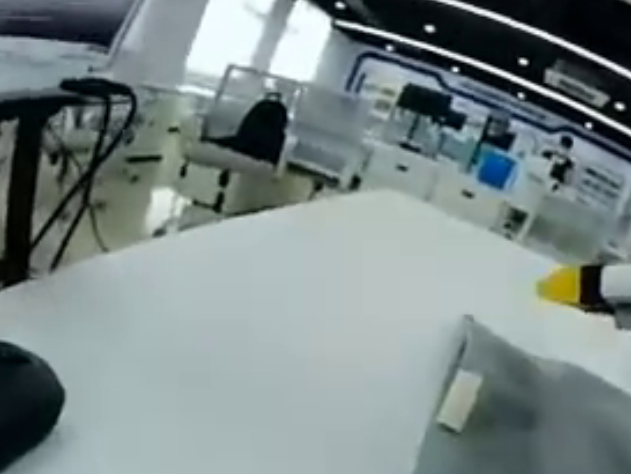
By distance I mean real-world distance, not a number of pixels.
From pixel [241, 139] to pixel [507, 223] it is one hundred sixty centimetres.
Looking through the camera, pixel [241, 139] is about two hundred seventy centimetres away.
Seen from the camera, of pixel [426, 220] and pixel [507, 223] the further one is pixel [507, 223].
